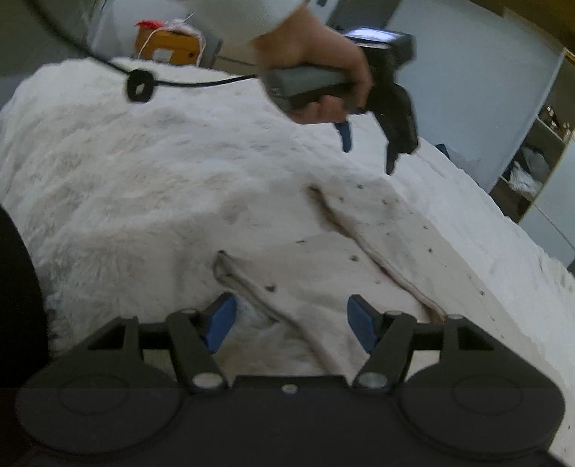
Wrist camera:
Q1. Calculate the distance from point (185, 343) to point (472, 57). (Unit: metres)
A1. Around 2.704 m, point to point.

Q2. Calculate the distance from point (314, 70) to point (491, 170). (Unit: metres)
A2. Around 2.173 m, point to point.

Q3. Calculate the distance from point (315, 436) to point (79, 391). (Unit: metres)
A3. Around 0.052 m, point to point.

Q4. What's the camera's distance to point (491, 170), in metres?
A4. It's roughly 1.696 m from the lens.

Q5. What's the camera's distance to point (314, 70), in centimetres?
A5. Its depth is about 19.7 cm.

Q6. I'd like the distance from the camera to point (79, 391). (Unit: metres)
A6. It's 0.042 m away.

